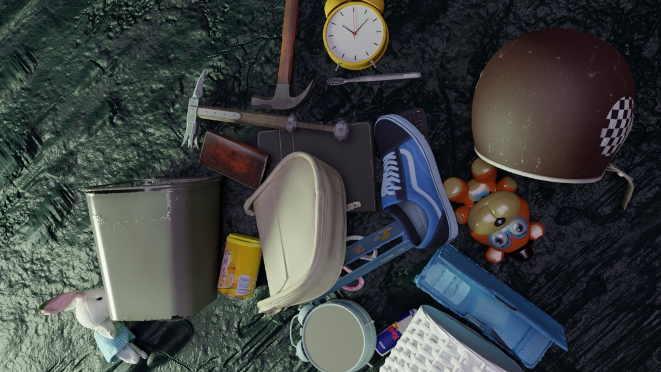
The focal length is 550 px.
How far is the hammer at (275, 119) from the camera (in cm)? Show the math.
Edges: (196, 83), (346, 138)
True span parallel to the image plane ≈ 28.2 cm
Span in the image = √((346 - 196)² + (138 - 83)²) = 160 px
Distance = focal length × true span / span in the image = 550 × 28.2 / 160 = 96.9 cm
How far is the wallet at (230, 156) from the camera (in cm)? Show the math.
Edges: (202, 144), (264, 173)
True span parallel to the image plane ≈ 12.1 cm
Span in the image = √((264 - 202)² + (173 - 144)²) = 68 px
Distance = focal length × true span / span in the image = 550 × 12.1 / 68 = 97.9 cm
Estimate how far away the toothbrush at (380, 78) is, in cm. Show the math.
Edges: (327, 82), (421, 75)
True span parallel to the image plane ≈ 16.8 cm
Span in the image = √((421 - 327)² + (82 - 75)²) = 94 px
Distance = focal length × true span / span in the image = 550 × 16.8 / 94 = 98.3 cm
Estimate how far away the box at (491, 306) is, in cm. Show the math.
Edges: (434, 253), (566, 350)
True span parallel to the image plane ≈ 25.8 cm
Span in the image = √((566 - 434)² + (350 - 253)²) = 164 px
Distance = focal length × true span / span in the image = 550 × 25.8 / 164 = 86.5 cm
